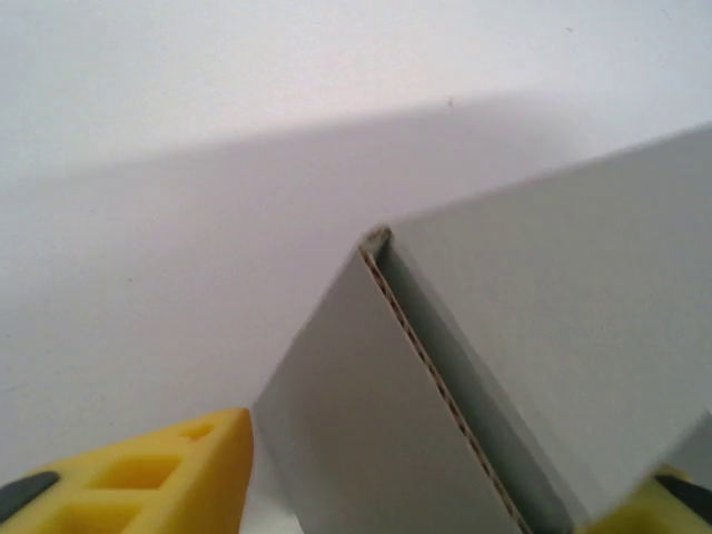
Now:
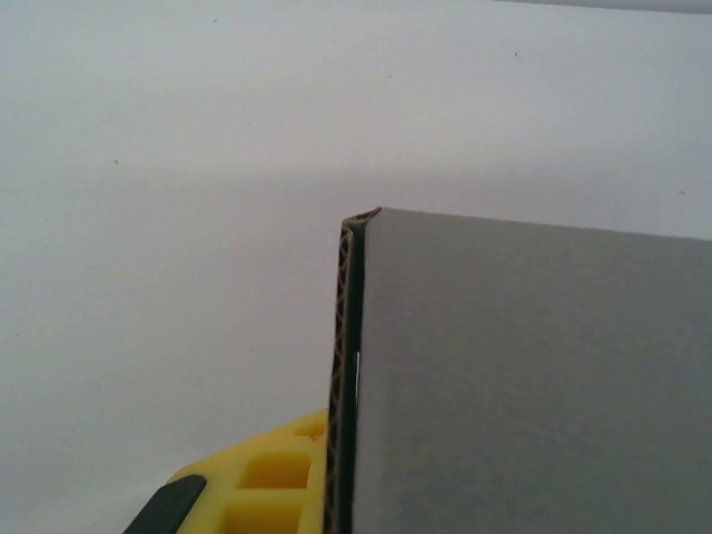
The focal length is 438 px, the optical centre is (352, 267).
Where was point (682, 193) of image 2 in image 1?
[565, 31]
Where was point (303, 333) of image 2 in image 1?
[193, 241]
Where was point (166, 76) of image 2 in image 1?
out of view
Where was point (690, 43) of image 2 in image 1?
out of view
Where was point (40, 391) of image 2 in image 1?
out of view
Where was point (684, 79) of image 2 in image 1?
out of view
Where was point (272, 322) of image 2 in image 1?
[143, 235]
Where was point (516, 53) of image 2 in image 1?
out of view
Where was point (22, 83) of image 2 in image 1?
out of view
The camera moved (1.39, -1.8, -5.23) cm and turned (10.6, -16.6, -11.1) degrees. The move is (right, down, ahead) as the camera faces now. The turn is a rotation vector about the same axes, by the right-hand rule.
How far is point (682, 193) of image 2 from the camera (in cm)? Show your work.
In image 1: (565, 31)
Lens distortion: small
Corrected for the turn = (565, 31) rotated by (-10.6, 16.6, 11.1) degrees = (770, 151)
Shift in x = 770 - 682 = 88 px
Pixels from centre = 770 - 352 = 418 px
Depth = (focal length * move right - pixels from centre * move ahead) / shift = (438 * 1.39 - 418 * (-5.23)) / 88 = (608.82 - (-2186.14)) / 88 = 2794.96 / 88 = 31.8 cm
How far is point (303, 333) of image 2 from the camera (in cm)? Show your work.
In image 1: (193, 241)
Lens distortion: small
Corrected for the turn = (193, 241) rotated by (-10.6, 16.6, 11.1) degrees = (326, 305)
Shift in y = 305 - 333 = -28 px
Pixels from centre = 305 - 267 = 38 px
Depth = (focal length * move down - pixels from centre * move ahead) / shift = (438 * (-1.8) - 38 * (-5.23)) / (-28) = (-788.4 - (-198.74)) / (-28) = -589.66 / (-28) = 21.1 cm
